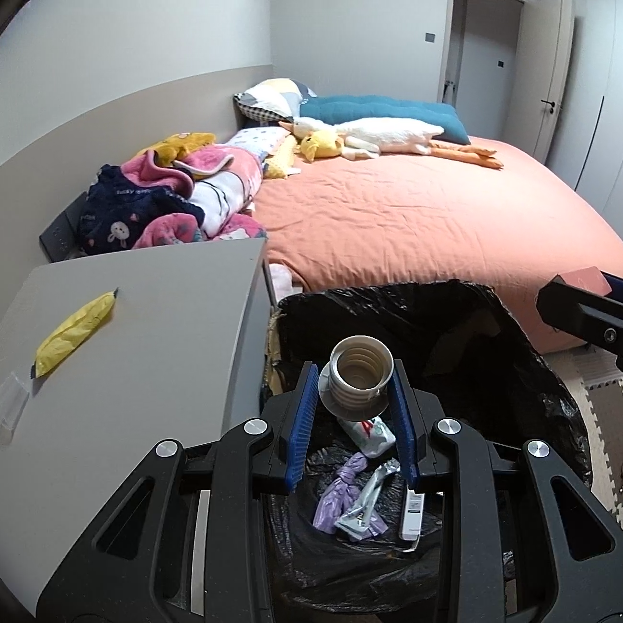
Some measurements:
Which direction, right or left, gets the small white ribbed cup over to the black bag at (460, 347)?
right

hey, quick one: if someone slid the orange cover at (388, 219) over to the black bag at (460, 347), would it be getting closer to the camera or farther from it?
closer

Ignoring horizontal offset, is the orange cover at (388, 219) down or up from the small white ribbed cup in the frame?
up

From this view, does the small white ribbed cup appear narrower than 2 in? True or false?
true

